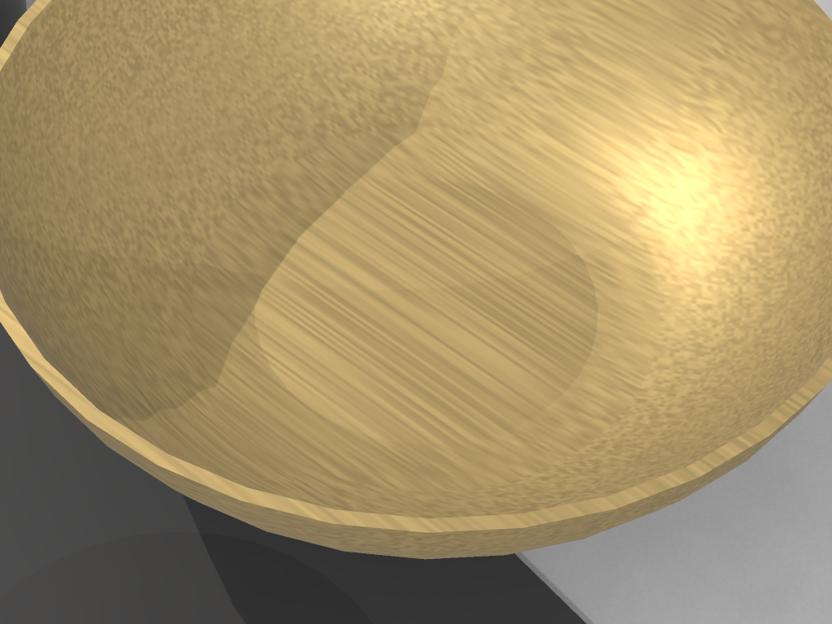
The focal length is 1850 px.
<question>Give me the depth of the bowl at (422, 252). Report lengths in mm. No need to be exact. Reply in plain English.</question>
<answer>Somewhere near 444 millimetres.</answer>
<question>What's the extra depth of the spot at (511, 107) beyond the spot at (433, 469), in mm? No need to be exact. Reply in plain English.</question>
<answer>Around 63 millimetres, I think.</answer>
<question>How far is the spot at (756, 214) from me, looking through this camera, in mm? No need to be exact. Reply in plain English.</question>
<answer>That's 427 millimetres.</answer>
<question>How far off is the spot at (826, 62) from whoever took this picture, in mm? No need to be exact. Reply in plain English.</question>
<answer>Looks like 416 millimetres.</answer>
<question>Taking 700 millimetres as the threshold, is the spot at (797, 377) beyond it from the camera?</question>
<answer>no</answer>
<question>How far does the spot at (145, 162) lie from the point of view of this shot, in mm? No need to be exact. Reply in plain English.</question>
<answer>Around 438 millimetres.</answer>
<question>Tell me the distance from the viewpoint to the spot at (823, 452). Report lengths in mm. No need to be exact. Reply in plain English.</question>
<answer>416 millimetres.</answer>
